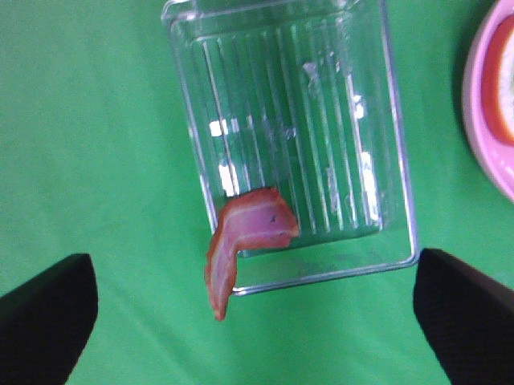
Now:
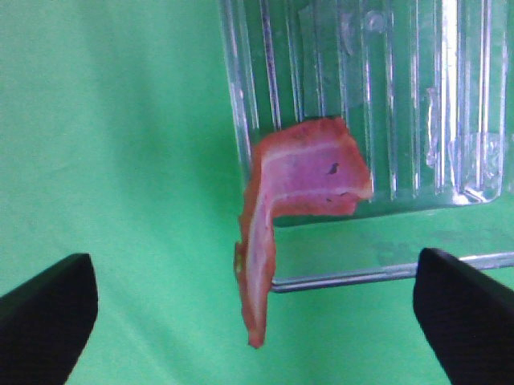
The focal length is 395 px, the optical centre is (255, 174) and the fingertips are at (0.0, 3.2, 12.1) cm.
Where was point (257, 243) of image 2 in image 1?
[221, 266]
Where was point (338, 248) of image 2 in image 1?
[280, 267]
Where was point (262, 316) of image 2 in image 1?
[223, 305]
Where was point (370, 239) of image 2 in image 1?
[298, 261]
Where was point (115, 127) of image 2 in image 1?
[132, 201]
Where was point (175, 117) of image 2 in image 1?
[170, 194]
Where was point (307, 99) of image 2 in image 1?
[253, 178]
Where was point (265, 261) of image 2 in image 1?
[227, 277]
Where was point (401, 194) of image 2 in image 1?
[319, 232]
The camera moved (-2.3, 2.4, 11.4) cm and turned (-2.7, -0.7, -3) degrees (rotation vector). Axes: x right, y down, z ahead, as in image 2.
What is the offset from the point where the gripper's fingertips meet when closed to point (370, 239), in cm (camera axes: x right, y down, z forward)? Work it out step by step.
In image 1: (298, 261)
Lens distortion: small
With the camera's turn undone = (298, 261) rotated by (2.7, 0.7, 3) degrees = (298, 244)
Shift in x = 298 - 370 = -72 px
Pixels from centre = 298 - 255 = 43 px
Depth = (focal length * move right - pixels from centre * move ahead) / shift = (395 * (-2.3) - 43 * 11.4) / (-72) = (-908.5 - 490.2) / (-72) = -1398.7 / (-72) = 19.4 cm
Right of the camera = (x - centre x) * depth / focal length = (370 - 255) * 19.4 / 395 = 5.6 cm
Down from the camera = (y - centre y) * depth / focal length = (239 - 174) * 19.4 / 395 = 3.2 cm
Offset = (right, down, depth) - fingertips = (5.6, 3.2, 19.4) - (0.0, 3.2, 12.1) = (5.6, 0.0, 7.3) cm
Between the fingers? no
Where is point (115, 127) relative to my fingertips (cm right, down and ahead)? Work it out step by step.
In image 1: (132, 201)
Lens distortion: small
With the camera's turn undone = (132, 201) rotated by (2.7, 0.7, 3) degrees = (137, 176)
Shift in y = 176 - 127 = 49 px
Pixels from centre = 176 - 174 = 2 px
Depth = (focal length * move down - pixels from centre * move ahead) / shift = (395 * 2.4 - 2 * 11.4) / 49 = (948 - 22.8) / 49 = 925.2 / 49 = 18.9 cm
Right of the camera = (x - centre x) * depth / focal length = (115 - 255) * 18.9 / 395 = -6.7 cm
Down from the camera = (y - centre y) * depth / focal length = (127 - 174) * 18.9 / 395 = -2.2 cm
Offset = (right, down, depth) - fingertips = (-6.7, -2.2, 18.9) - (0.0, 3.2, 12.1) = (-6.7, -5.4, 6.8) cm
Between the fingers? no
